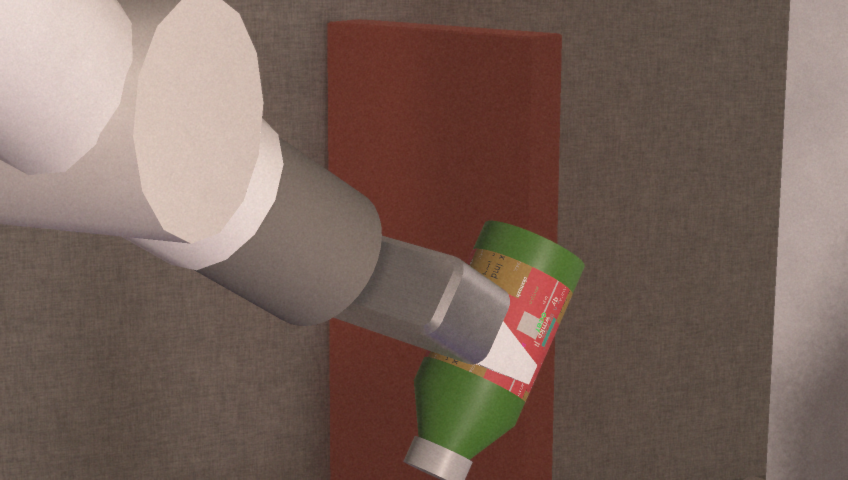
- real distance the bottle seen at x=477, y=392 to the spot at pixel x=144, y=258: 9 feet
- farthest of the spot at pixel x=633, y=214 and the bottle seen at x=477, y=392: the spot at pixel x=633, y=214
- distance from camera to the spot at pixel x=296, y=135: 11 feet
